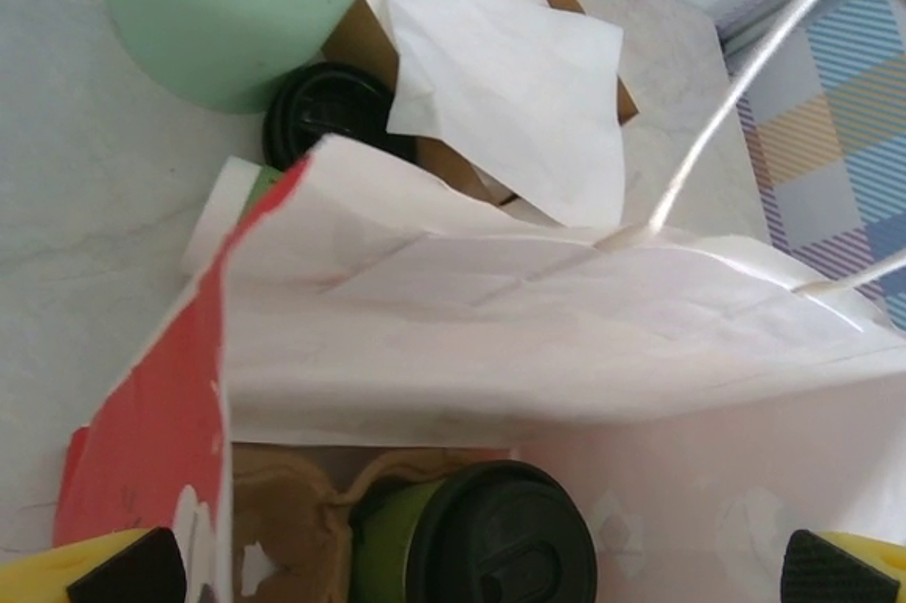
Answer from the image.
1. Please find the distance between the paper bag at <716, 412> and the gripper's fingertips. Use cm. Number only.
17.1
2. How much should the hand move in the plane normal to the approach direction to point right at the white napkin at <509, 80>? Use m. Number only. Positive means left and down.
-0.022, -0.043
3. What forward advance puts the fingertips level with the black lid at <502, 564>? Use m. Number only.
0.099
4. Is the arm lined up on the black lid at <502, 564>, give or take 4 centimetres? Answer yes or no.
no
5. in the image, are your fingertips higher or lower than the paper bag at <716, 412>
lower
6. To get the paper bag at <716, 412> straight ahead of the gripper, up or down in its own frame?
down
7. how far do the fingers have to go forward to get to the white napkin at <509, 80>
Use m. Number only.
0.397
